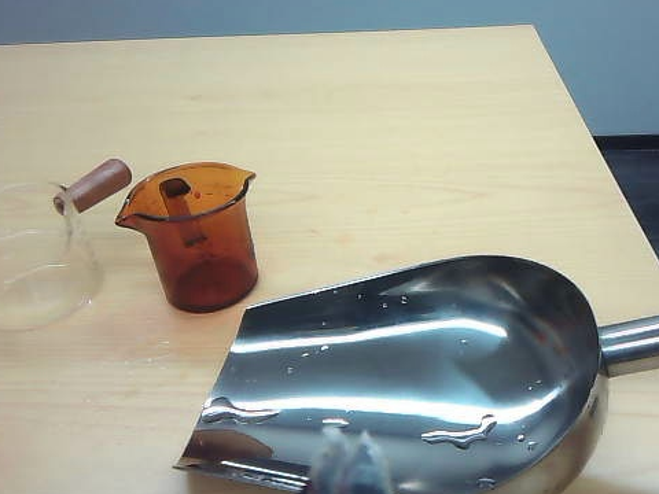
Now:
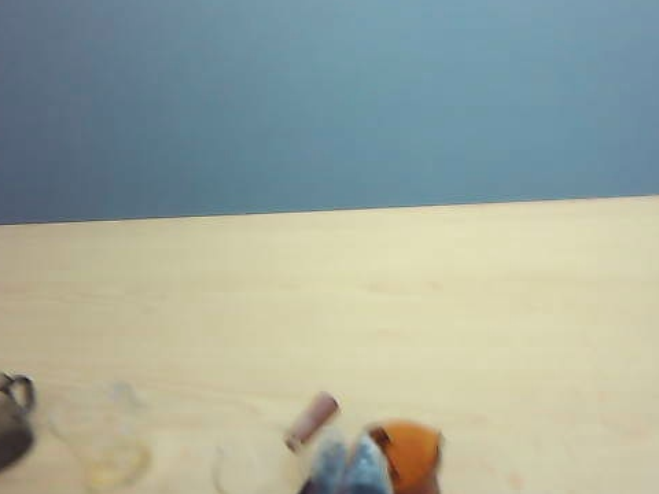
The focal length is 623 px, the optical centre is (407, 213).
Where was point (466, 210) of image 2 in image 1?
[310, 36]
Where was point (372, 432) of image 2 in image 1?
[165, 178]
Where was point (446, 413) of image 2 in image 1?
[270, 192]
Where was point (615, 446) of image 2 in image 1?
[455, 206]
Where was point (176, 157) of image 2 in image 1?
out of view
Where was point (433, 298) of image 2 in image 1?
[265, 103]
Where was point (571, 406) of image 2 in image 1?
[411, 179]
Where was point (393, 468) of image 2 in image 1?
[189, 210]
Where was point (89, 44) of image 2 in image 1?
out of view
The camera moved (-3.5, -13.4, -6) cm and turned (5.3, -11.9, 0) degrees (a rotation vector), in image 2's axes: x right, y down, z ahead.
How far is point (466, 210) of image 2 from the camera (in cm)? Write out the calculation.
Same point in image 1: (310, 36)
Lens distortion: small
Without the rotation = (310, 36) rotated by (-5.3, 11.9, 0) degrees = (441, 99)
Shift in y = 99 − 210 = -111 px
Pixels from centre = 99 − 213 = -114 px
Depth = (focal length × move down − pixels from centre × move ahead) ÷ shift = (623 × (-13.4) − (-114) × (-6)) ÷ (-111) = (-8348.2 − 684) ÷ (-111) = -9032.2 ÷ (-111) = 81.4 cm
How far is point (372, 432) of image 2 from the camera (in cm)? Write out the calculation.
Same point in image 1: (165, 178)
Lens distortion: small
Without the rotation = (165, 178) rotated by (-5.3, 11.9, 0) degrees = (305, 236)
Shift in y = 236 − 432 = -196 px
Pixels from centre = 236 − 213 = 23 px
Depth = (focal length × move down − pixels from centre × move ahead) ÷ shift = (623 × (-13.4) − 23 × (-6)) ÷ (-196) = (-8348.2 − (-138)) ÷ (-196) = -8210.2 ÷ (-196) = 41.9 cm
